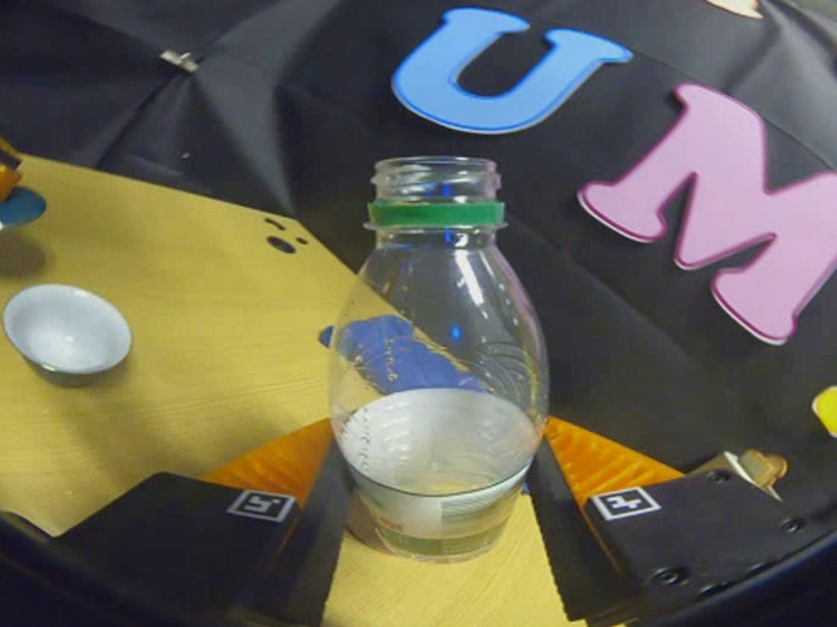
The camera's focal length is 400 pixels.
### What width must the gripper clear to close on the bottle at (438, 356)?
5.7 cm

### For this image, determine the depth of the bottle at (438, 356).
9.3 cm

